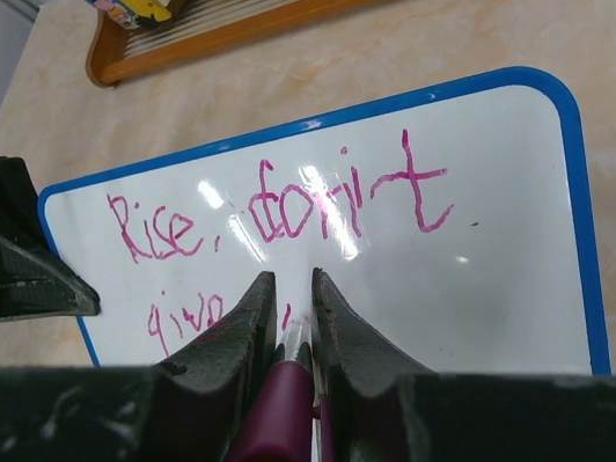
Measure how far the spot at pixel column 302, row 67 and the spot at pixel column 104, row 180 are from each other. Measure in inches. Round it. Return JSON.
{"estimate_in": 9}

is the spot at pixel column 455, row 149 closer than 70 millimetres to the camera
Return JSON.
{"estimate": false}

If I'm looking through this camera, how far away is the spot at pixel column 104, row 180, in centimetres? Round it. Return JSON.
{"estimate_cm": 25}

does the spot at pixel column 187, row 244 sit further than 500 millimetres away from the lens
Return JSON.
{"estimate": false}

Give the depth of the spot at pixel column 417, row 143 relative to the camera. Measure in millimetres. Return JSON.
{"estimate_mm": 170}

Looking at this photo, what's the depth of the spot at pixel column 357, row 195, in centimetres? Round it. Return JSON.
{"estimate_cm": 19}

